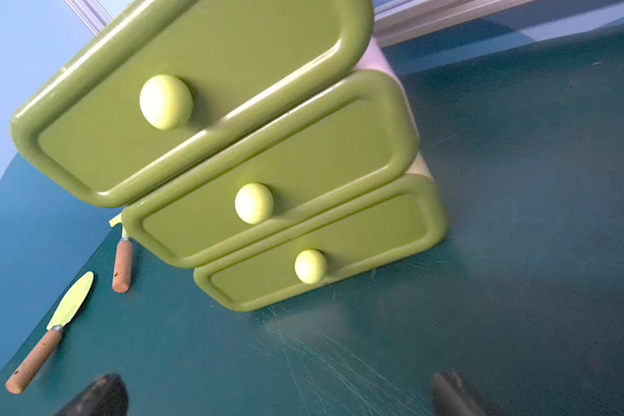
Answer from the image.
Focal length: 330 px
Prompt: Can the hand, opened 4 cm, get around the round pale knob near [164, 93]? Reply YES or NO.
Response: YES

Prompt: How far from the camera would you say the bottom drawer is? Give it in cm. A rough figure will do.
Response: 22 cm

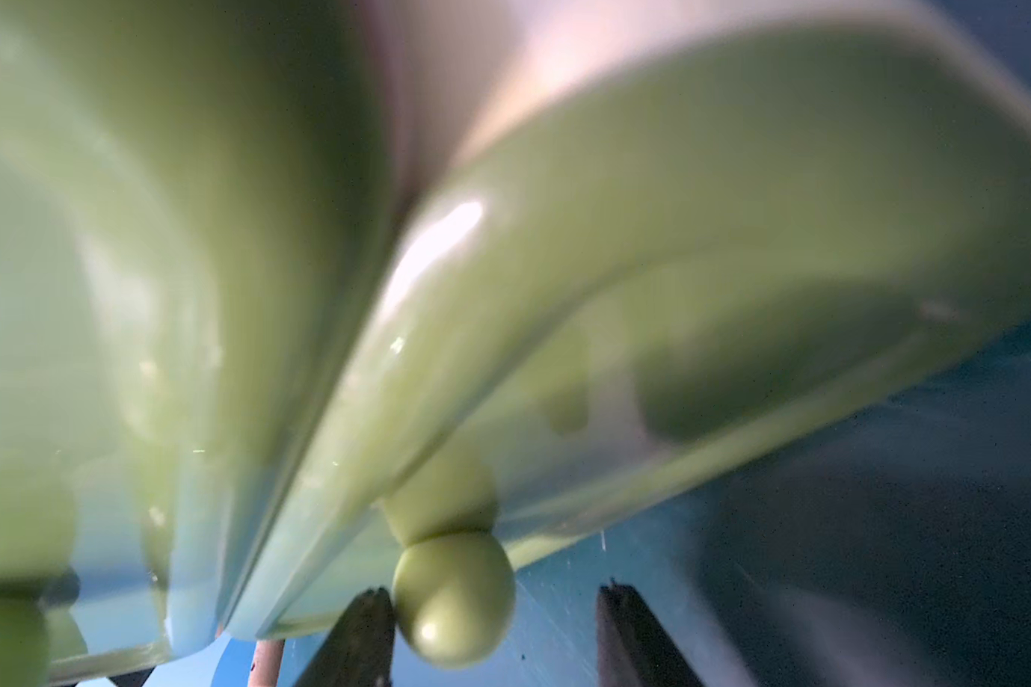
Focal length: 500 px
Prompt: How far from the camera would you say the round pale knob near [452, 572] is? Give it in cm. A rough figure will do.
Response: 9 cm

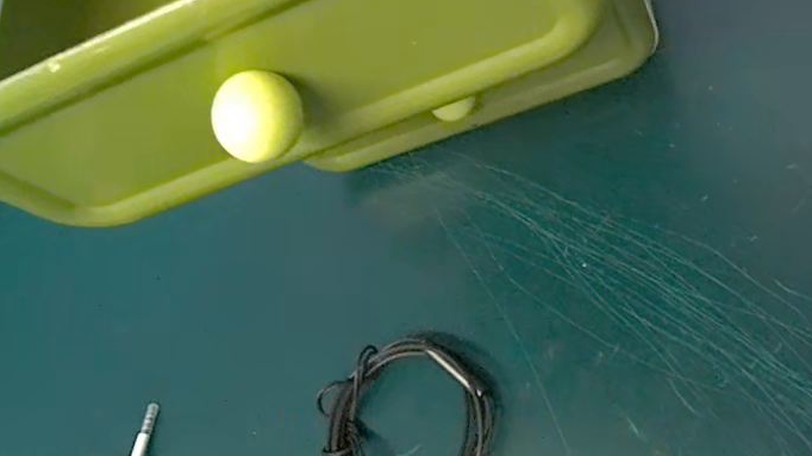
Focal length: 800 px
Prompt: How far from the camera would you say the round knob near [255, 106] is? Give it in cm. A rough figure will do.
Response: 21 cm

